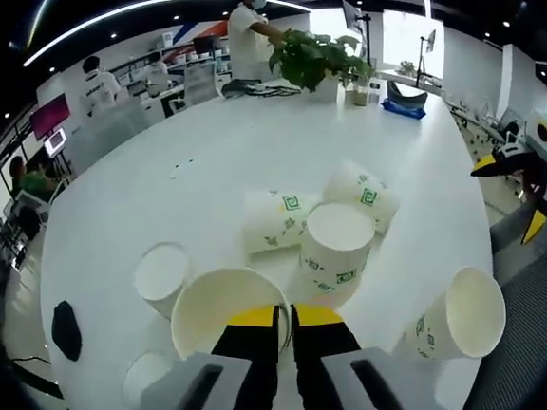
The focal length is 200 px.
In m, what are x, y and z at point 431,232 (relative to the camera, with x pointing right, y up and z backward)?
(0.219, -0.036, -0.213)

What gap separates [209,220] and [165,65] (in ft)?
13.899

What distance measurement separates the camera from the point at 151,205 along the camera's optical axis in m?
0.320

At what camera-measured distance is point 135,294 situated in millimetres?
192

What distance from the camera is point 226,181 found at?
0.341 m

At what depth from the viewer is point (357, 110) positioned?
59.6 centimetres

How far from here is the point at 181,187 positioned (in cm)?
34.7

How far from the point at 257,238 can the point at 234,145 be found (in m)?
0.320

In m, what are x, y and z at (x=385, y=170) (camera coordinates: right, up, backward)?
(0.204, 0.065, -0.325)

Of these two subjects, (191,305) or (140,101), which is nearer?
(191,305)

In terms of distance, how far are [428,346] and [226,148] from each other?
0.480m

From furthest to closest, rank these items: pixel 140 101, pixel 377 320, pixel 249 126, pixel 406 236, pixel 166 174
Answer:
pixel 140 101 > pixel 249 126 > pixel 166 174 > pixel 406 236 > pixel 377 320

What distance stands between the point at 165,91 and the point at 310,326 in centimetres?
360.0

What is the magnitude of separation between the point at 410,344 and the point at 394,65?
5.624 meters

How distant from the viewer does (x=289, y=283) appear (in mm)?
196

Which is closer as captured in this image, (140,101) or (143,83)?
(140,101)

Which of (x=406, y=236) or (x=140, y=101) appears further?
(x=140, y=101)

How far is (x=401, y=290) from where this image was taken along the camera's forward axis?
168mm

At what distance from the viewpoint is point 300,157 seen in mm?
376

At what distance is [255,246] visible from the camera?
19.5 cm

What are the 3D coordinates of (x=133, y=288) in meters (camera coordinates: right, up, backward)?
(-0.185, -0.107, -0.199)

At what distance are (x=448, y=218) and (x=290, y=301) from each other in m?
0.270

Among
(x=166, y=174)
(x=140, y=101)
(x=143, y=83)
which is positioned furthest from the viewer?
(x=143, y=83)
